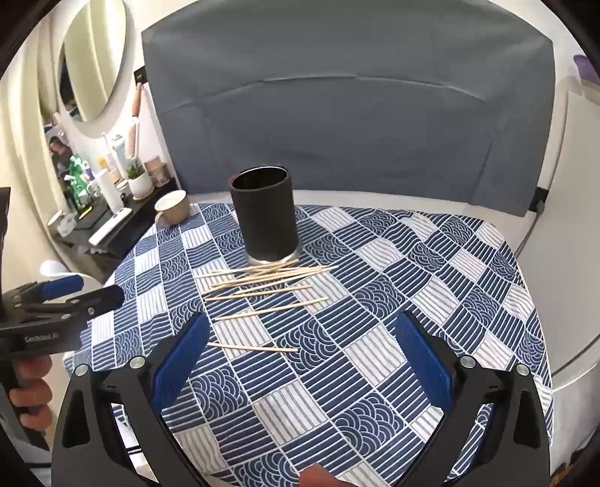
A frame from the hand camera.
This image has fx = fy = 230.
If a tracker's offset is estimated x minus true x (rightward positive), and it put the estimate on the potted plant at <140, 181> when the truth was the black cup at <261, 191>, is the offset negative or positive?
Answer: negative
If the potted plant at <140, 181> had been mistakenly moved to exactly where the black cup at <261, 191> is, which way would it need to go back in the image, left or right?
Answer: left
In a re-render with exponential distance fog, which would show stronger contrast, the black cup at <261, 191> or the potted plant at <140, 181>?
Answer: the black cup
